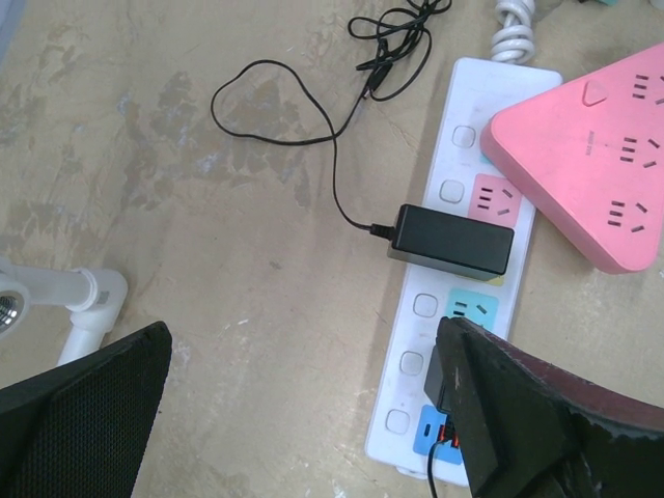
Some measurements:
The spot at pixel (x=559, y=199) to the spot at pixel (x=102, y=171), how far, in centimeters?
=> approx 37.2 cm
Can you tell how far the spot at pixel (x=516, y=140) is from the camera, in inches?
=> Its depth is about 11.3 in.
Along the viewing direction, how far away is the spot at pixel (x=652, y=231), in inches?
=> Roughly 10.8 in from the viewpoint.
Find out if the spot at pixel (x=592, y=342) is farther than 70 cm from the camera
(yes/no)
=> No.
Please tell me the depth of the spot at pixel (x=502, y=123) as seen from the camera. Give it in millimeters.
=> Roughly 290 mm from the viewpoint.
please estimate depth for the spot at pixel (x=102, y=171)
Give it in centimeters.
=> About 40.0 cm from the camera.
